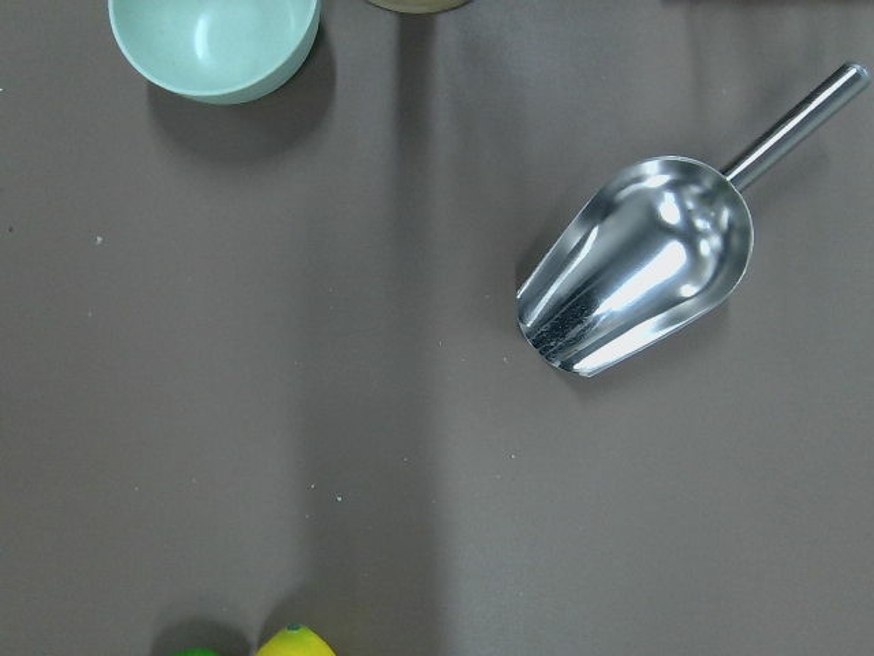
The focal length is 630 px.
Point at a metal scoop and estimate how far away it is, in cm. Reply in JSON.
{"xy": [653, 252], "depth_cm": 39.0}
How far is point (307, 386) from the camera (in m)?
0.426
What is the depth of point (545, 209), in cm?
41.9
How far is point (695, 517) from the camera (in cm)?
39.9
